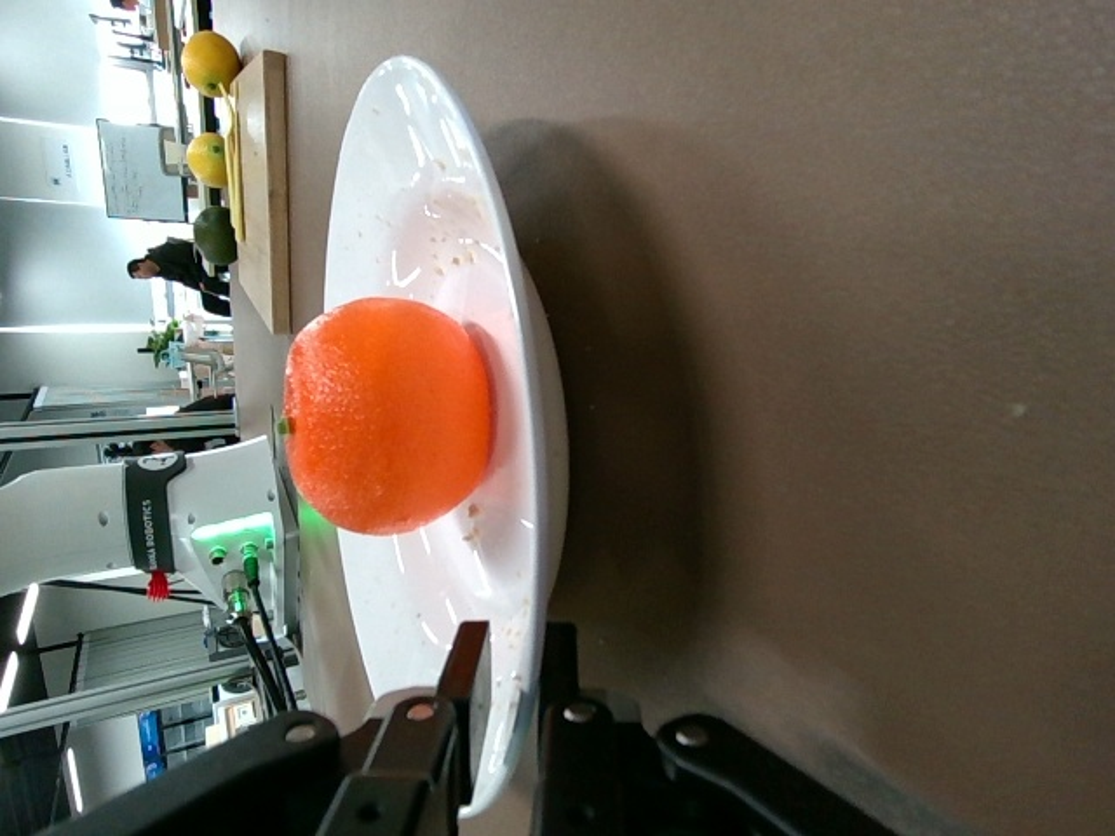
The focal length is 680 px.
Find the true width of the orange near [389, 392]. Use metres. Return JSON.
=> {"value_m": 0.060}
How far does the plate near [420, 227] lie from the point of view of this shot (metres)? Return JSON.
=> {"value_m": 0.231}
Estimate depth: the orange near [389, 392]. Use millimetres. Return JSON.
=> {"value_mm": 179}
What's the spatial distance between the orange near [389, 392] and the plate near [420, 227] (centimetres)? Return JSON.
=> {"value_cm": 7.8}
